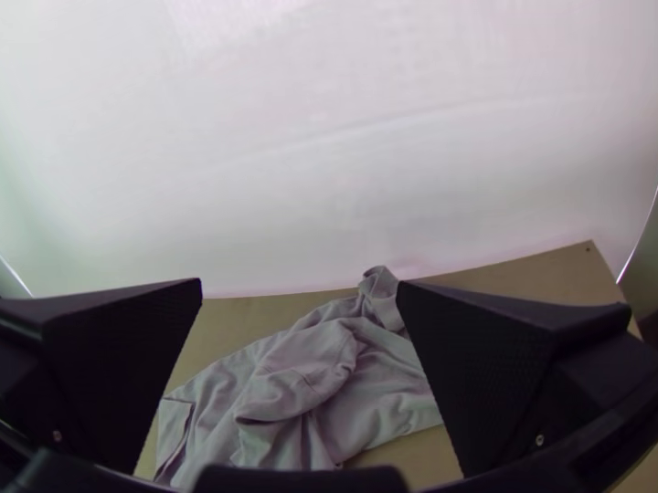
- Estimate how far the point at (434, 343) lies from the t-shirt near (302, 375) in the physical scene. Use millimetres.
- Best guess: 273 millimetres.
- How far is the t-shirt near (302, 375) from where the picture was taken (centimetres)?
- 32.8 centimetres or so.
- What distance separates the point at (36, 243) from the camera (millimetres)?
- Its depth is about 532 millimetres.
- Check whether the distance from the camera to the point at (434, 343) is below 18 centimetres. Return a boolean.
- True
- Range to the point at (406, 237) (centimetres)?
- Somewhere near 45.6 centimetres.
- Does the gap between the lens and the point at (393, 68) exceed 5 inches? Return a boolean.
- True
